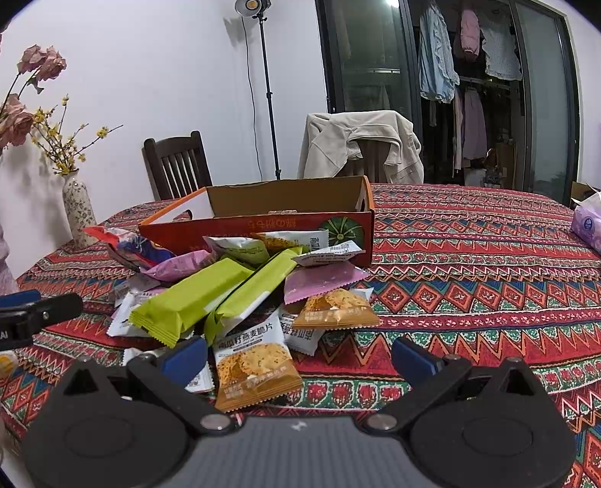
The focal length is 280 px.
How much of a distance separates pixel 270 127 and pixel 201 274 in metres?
1.806

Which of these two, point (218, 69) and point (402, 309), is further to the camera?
point (218, 69)

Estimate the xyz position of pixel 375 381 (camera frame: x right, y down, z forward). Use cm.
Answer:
(5.5, 9.9, 18.3)

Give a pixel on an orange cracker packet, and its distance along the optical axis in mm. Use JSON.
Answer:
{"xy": [255, 372], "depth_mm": 181}

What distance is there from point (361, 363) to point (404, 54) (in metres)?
2.252

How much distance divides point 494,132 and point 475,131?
51.4 centimetres

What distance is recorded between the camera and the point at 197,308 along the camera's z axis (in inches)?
8.76

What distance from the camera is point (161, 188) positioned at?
0.991m

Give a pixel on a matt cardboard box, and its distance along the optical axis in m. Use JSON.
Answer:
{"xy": [261, 226], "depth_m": 0.338}

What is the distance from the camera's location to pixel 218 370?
0.190m

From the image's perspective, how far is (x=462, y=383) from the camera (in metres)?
0.070

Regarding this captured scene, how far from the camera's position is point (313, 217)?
323 mm

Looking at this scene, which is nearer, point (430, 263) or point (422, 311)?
point (422, 311)

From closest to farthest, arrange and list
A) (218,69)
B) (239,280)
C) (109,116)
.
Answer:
1. (239,280)
2. (109,116)
3. (218,69)

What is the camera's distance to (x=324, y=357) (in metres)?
0.211

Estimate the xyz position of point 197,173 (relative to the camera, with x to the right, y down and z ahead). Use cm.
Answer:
(-48.7, -34.7, 127.0)

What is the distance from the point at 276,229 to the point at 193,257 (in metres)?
0.102

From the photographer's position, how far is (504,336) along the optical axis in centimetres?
19.6

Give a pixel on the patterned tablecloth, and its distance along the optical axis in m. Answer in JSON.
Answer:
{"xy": [471, 271], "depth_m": 0.304}

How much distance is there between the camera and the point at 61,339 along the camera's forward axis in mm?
243
